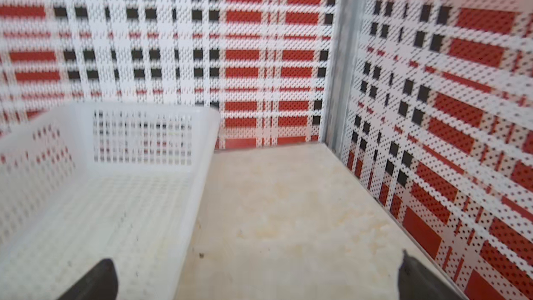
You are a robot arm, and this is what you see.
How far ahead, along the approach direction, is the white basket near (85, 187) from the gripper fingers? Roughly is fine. About 28 centimeters.
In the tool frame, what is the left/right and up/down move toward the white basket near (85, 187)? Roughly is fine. 26 centimeters left and 20 centimeters down.
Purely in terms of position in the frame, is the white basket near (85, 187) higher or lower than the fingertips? Higher.
